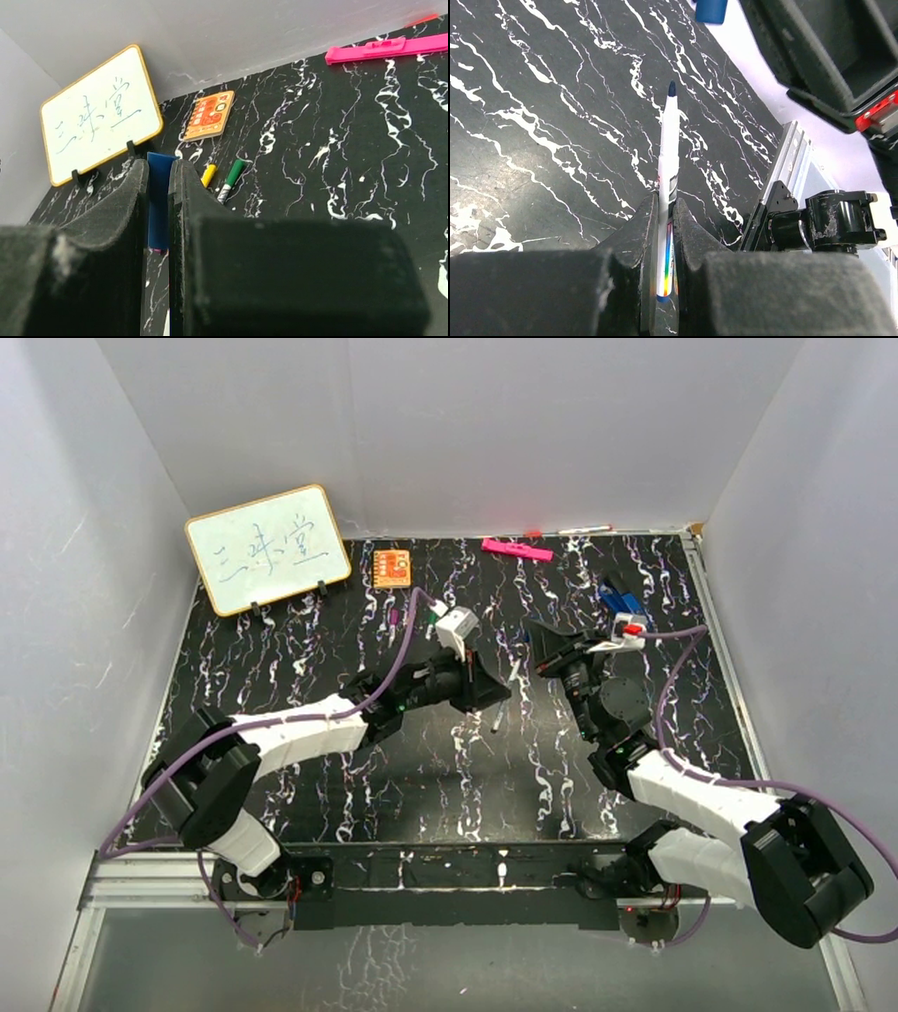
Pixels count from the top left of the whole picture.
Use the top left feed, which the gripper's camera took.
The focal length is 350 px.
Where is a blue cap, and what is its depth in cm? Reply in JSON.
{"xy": [158, 199], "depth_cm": 14.5}
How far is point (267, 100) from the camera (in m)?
0.561
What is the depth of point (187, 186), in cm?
10.8
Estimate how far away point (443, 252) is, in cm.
27.9
